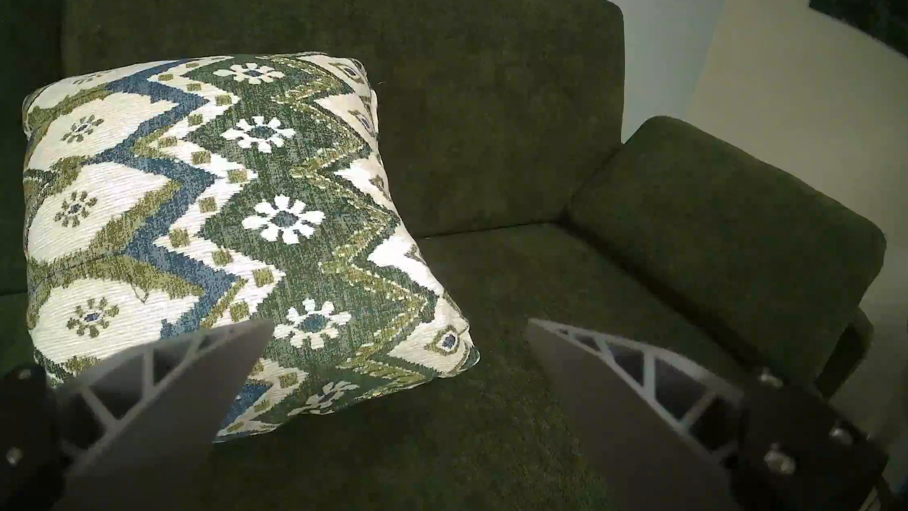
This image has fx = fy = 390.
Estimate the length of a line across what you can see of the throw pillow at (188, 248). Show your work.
Physical size ≈ 32.9 cm
Edge pixels: (27, 297), (389, 188)
Size in the image = √((389 − 27)² + (297 − 188)²) = 378 px
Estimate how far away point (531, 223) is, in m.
0.765
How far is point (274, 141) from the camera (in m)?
0.331
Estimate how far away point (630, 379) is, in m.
0.072
